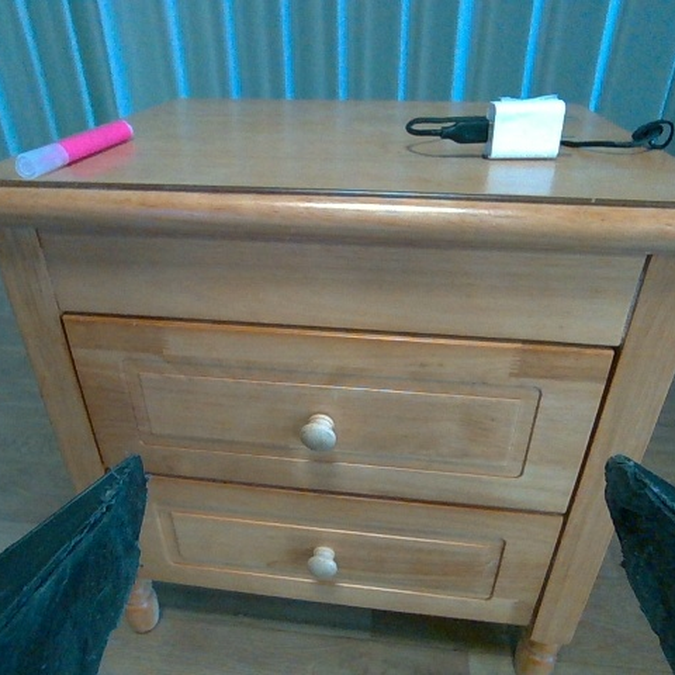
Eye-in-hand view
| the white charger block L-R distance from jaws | 12.2 centimeters right. |
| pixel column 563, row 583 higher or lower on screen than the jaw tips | Lower. |
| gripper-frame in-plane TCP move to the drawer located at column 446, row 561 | 9.5 centimeters right, then 31.4 centimeters down. |
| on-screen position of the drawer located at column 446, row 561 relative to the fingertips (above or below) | Below. |
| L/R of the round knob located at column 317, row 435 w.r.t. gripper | Left. |
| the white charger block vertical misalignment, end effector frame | 1.2 centimeters up. |
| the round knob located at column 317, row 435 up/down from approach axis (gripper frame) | 17.7 centimeters down. |
